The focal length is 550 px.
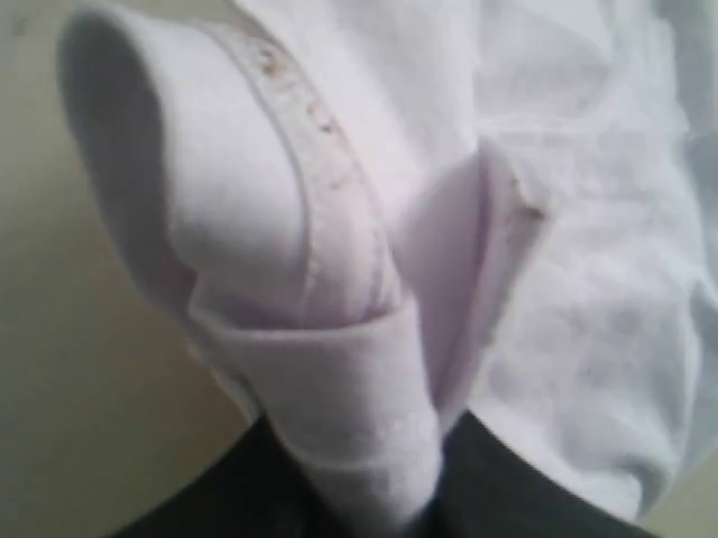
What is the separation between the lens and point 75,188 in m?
0.19

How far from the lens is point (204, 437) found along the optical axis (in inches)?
6.83

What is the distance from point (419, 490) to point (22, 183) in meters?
0.17

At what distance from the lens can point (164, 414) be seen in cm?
17.3

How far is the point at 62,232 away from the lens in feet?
0.60

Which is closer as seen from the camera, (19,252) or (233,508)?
(233,508)

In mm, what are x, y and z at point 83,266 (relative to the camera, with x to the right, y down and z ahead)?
(-89, 7, 182)

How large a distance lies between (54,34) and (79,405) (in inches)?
5.14

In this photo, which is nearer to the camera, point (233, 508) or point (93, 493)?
point (233, 508)

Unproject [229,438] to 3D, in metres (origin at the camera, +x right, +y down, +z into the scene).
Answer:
(-0.040, 0.061, 0.174)

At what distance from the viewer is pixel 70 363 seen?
0.569ft

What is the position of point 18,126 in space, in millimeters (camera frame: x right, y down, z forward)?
(-116, -40, 191)

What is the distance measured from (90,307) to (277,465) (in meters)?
0.13

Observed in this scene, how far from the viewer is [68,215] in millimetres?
185

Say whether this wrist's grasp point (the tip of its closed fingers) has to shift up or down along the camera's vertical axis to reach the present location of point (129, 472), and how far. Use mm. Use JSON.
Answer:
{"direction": "down", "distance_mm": 37}

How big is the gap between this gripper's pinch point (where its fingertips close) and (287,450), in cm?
4.4

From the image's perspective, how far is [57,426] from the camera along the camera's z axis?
16.8 cm

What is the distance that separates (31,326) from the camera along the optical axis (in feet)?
0.57

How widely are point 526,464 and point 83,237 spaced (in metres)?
0.16

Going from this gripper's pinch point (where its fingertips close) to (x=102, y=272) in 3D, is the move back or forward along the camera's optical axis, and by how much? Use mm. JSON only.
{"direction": "forward", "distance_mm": 63}

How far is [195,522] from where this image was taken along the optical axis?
6.1 cm

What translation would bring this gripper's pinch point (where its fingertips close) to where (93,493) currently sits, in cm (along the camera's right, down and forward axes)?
(-7.9, 4.2, 4.5)

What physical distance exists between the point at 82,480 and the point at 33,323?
0.165 feet

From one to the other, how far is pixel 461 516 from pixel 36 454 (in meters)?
0.15
